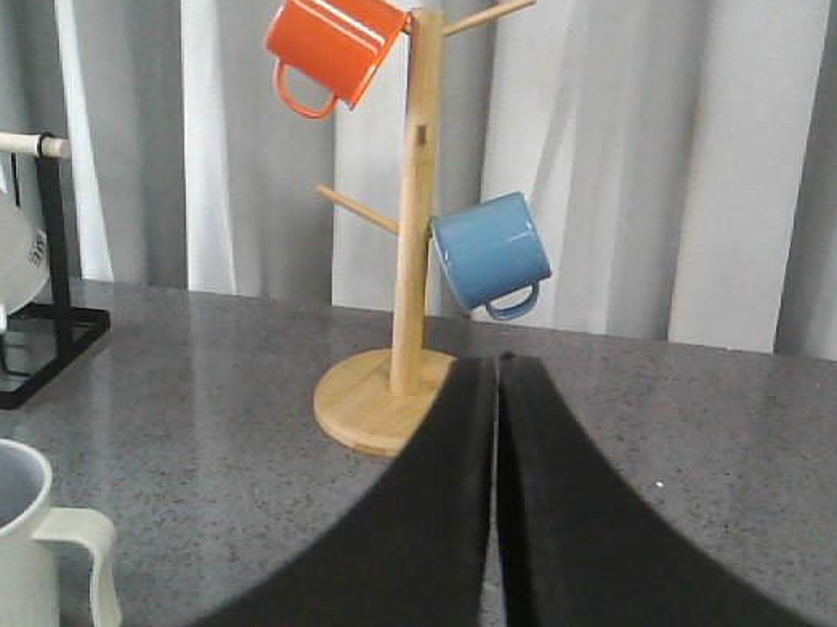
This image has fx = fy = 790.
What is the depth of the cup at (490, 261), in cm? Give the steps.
Physical span ≈ 6.7 cm
Endpoints: (448, 277), (541, 243)
Apparent span = √((541 − 448)² + (277 − 243)²) = 99 px
Distance = focal length × physical span ÷ apparent span = 790 × 6.7 ÷ 99 = 53.5 cm
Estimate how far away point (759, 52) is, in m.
0.626
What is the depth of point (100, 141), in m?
0.701
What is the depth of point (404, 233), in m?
0.547
